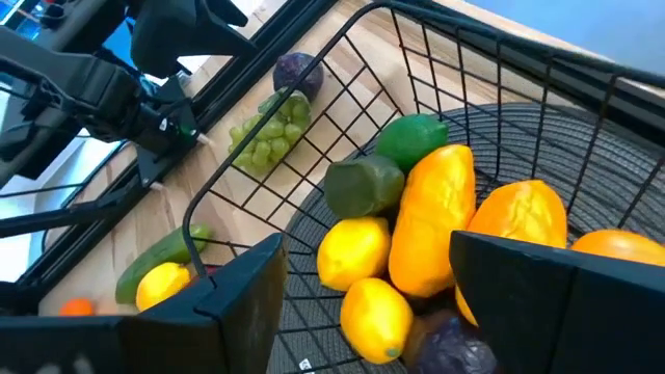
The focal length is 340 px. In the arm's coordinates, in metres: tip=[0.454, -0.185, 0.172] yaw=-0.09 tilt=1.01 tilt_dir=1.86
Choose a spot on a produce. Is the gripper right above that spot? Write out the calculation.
Produce: at (377, 315)
Where the gripper would land: (458, 311)
Gap right in the image ≈ -0.052 m
Gap up in the image ≈ 0.002 m
Image right, in the arm's axes = (cos(yaw), sin(yaw)) = (cos(-0.09), sin(-0.09)) = (0.996, -0.090)
Image up, in the arm's axes = (-sin(yaw), cos(yaw)) = (0.090, 0.996)
Move = gap right × image right + gap up × image up = -0.052 × (0.996, -0.090) + 0.002 × (0.090, 0.996) = (-0.052, 0.007) m
New position = tip + move = (0.454, -0.185) + (-0.052, 0.007) = (0.402, -0.178) m
Length of the move = √((-0.052)² + 0.007²) = 0.052 m
Lined up (within 0.02 m)? 0.052 ≥ 0.02, so no
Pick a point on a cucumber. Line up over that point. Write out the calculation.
Cucumber: at (167, 250)
Where the gripper would land: (458, 311)
Gap right in the image ≈ -0.318 m
Gap up in the image ≈ 0.099 m
Image right, in the arm's axes = (cos(yaw), sin(yaw)) = (cos(-0.09), sin(-0.09)) = (0.996, -0.090)
Image up, in the arm's axes = (-sin(yaw), cos(yaw)) = (0.090, 0.996)
Move = gap right × image right + gap up × image up = -0.318 × (0.996, -0.090) + 0.099 × (0.090, 0.996) = (-0.308, 0.127) m
New position = tip + move = (0.454, -0.185) + (-0.308, 0.127) = (0.146, -0.058) m
Length of the move = √((-0.308)² + 0.127²) = 0.333 m
Lined up before moving (within 0.02 m)? 0.333 ≥ 0.02, so no
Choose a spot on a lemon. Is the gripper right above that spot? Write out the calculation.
Lemon: at (354, 248)
Where the gripper would land: (458, 311)
Gap right in the image ≈ -0.071 m
Gap up in the image ≈ 0.054 m
Image right, in the arm's axes = (cos(yaw), sin(yaw)) = (cos(-0.09), sin(-0.09)) = (0.996, -0.090)
Image up, in the arm's axes = (-sin(yaw), cos(yaw)) = (0.090, 0.996)
Move = gap right × image right + gap up × image up = -0.071 × (0.996, -0.090) + 0.054 × (0.090, 0.996) = (-0.066, 0.060) m
New position = tip + move = (0.454, -0.185) + (-0.066, 0.060) = (0.388, -0.125) m
Length of the move = √((-0.066)² + 0.060²) = 0.089 m
Lined up (within 0.02 m)? 0.089 ≥ 0.02, so no
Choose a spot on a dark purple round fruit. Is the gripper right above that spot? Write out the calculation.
Dark purple round fruit: at (292, 63)
Where the gripper would land: (458, 311)
Gap right in the image ≈ -0.136 m
Gap up in the image ≈ 0.285 m
Image right, in the arm's axes = (cos(yaw), sin(yaw)) = (cos(-0.09), sin(-0.09)) = (0.996, -0.090)
Image up, in the arm's axes = (-sin(yaw), cos(yaw)) = (0.090, 0.996)
Move = gap right × image right + gap up × image up = -0.136 × (0.996, -0.090) + 0.285 × (0.090, 0.996) = (-0.110, 0.296) m
New position = tip + move = (0.454, -0.185) + (-0.110, 0.296) = (0.344, 0.111) m
Length of the move = √((-0.110)² + 0.296²) = 0.316 m
Lined up (within 0.02 m)? 0.316 ≥ 0.02, so no
